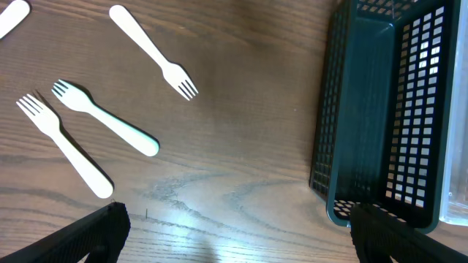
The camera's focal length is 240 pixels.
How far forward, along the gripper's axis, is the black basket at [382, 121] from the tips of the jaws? Looks like 24.6 cm.
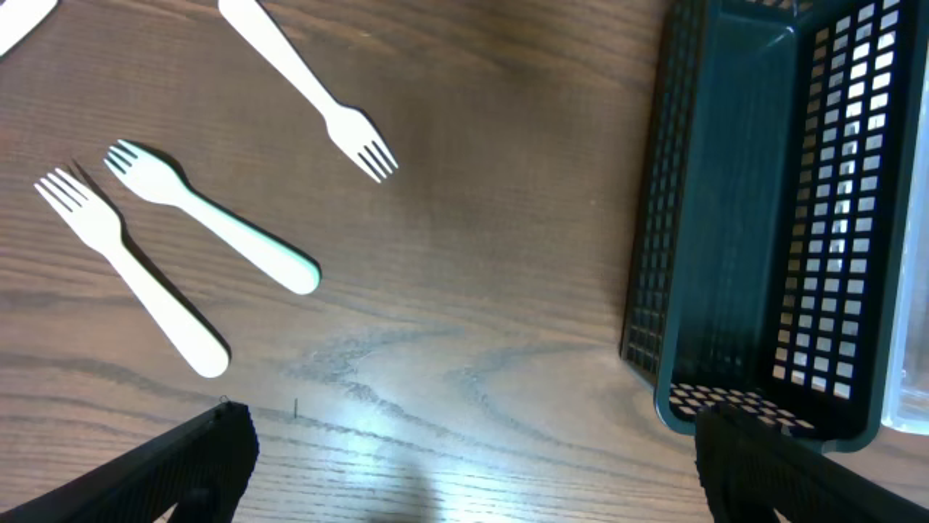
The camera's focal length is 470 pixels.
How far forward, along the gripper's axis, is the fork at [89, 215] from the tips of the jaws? Looks like 21.2 cm.
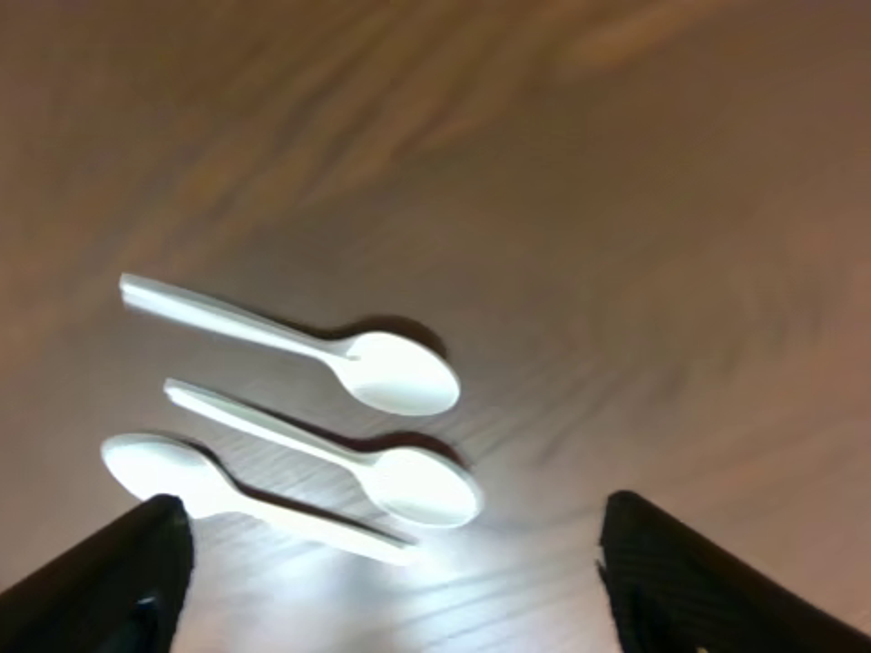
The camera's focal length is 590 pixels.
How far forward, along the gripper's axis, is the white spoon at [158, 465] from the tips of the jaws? Looks like 16.9 cm.
